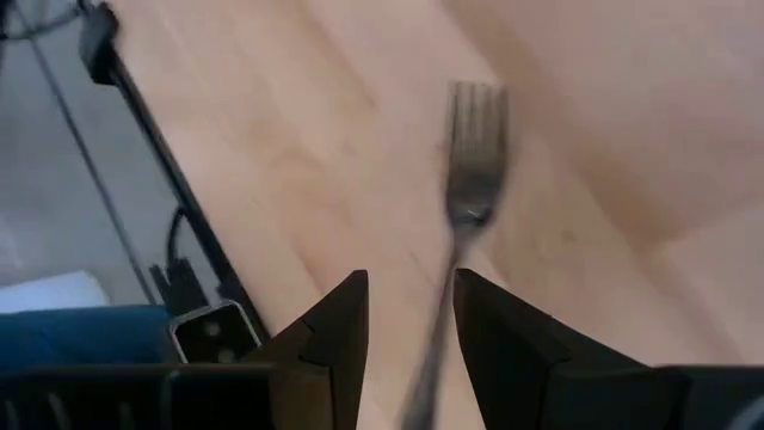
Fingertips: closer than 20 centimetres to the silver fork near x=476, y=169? Yes
